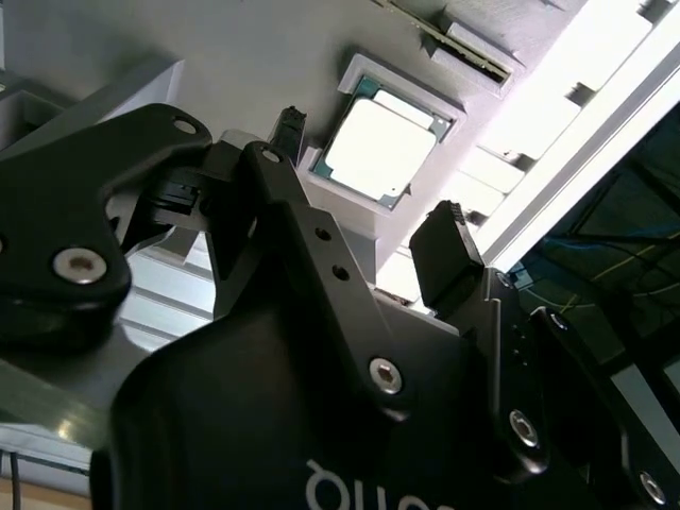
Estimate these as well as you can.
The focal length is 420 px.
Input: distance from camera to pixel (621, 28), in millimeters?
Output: 179 mm
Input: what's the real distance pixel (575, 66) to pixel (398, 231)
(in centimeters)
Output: 11.6 cm
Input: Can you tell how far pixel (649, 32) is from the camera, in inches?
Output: 7.1 in
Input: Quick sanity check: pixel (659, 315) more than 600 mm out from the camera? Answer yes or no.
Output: Yes
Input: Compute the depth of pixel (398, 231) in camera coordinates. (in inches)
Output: 9.6 in
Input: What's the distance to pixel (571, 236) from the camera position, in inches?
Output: 43.3 in
